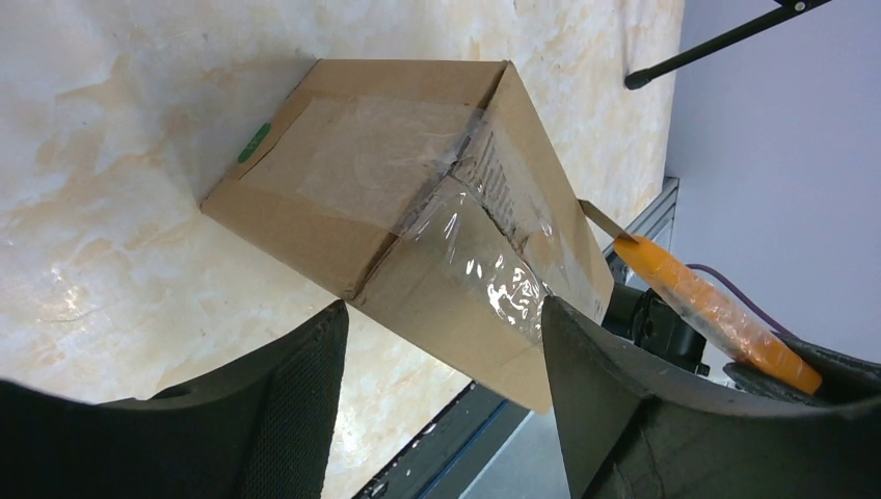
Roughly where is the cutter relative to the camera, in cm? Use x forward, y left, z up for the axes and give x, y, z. (19.9, -11.6, -2.5)
